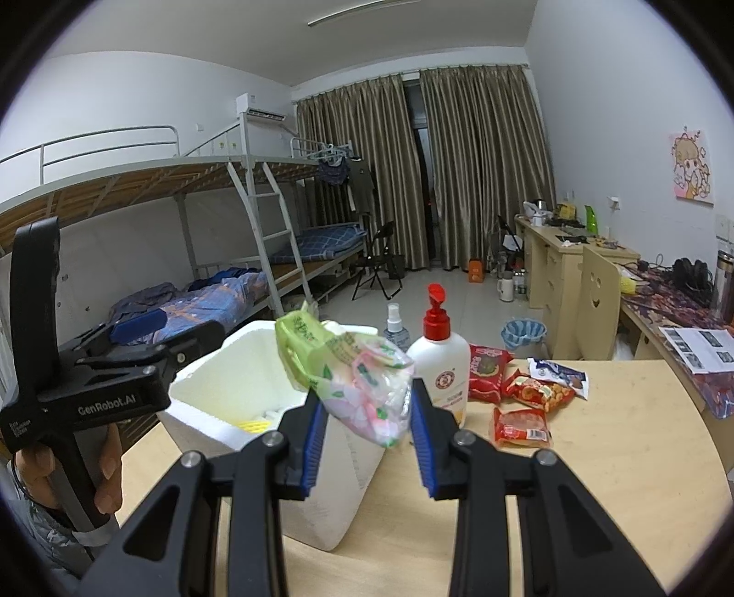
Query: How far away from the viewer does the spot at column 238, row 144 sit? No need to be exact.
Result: 102 in or so.
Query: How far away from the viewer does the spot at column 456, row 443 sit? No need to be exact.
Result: 3 in or so.
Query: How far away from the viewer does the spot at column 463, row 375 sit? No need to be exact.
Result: 11 in or so.
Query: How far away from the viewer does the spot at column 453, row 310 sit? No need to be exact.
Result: 95 in or so.
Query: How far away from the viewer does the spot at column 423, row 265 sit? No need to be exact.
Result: 143 in or so.
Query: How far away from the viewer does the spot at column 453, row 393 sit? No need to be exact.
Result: 11 in or so.
